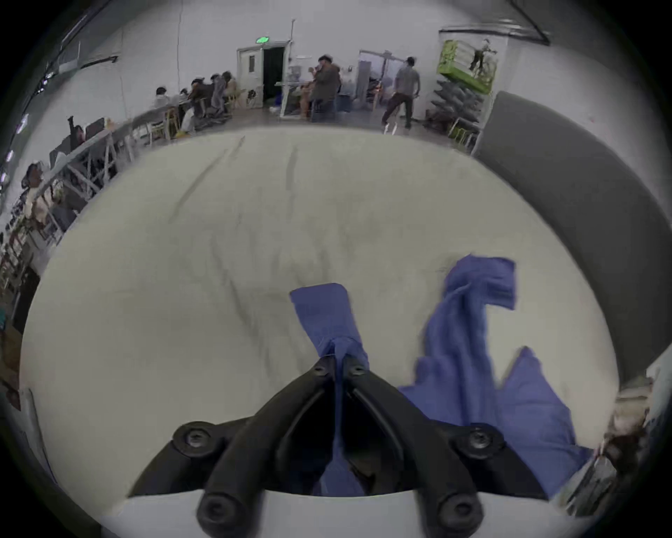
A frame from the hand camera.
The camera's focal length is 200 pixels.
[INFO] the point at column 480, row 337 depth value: 0.14 m
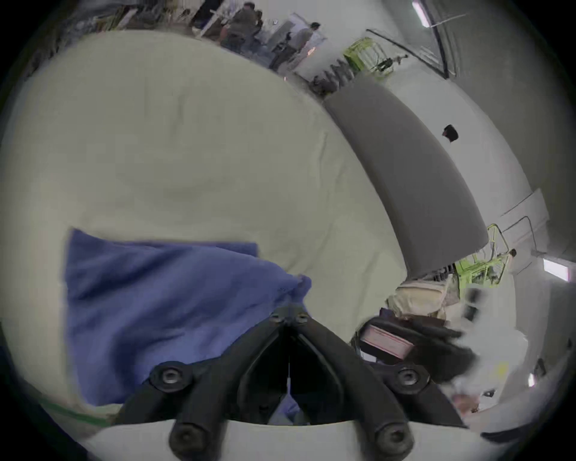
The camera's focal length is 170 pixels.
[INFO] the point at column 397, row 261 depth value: 0.69 m
